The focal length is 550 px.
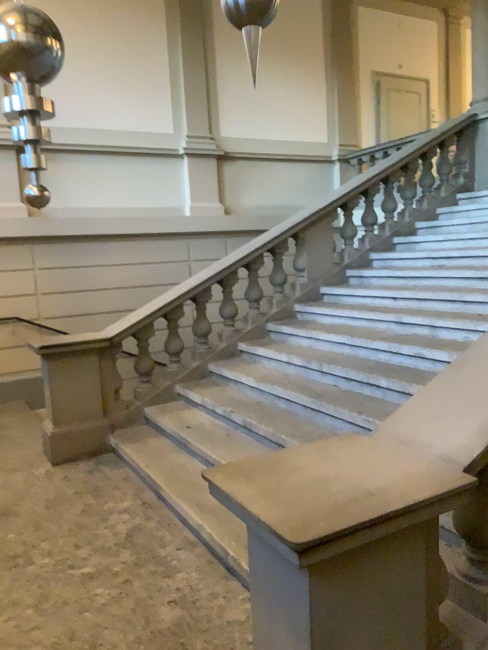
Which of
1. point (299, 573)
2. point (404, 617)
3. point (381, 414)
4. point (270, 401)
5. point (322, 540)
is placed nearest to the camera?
point (322, 540)

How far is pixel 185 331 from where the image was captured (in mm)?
4966

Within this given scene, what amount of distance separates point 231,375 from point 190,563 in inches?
79.6

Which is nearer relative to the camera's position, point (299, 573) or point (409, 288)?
point (299, 573)

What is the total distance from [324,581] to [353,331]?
317 centimetres

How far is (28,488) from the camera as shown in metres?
3.91

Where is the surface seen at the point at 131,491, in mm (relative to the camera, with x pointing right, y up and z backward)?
(-764, -1133, -3752)

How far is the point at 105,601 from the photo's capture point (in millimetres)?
2566

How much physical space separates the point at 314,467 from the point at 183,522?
191 centimetres

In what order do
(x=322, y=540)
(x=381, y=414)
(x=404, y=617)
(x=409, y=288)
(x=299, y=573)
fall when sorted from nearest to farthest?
(x=322, y=540)
(x=299, y=573)
(x=404, y=617)
(x=381, y=414)
(x=409, y=288)

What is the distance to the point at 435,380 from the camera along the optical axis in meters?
1.93

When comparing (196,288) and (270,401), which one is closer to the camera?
(270,401)

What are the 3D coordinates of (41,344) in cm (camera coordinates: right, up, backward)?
(-162, -16, -440)

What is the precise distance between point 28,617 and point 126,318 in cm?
260

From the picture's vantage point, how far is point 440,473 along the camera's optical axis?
149 centimetres

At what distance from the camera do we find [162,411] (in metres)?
4.73

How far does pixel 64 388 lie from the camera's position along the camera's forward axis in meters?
4.41

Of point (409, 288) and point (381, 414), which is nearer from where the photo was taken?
point (381, 414)

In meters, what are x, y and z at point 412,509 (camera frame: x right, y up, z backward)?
(0.42, -0.46, -1.39)

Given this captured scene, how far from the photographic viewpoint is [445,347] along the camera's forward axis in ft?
11.9

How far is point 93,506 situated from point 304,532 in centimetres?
267

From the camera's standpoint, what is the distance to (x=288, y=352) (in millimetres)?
4542

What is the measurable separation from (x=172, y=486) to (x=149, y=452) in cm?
63
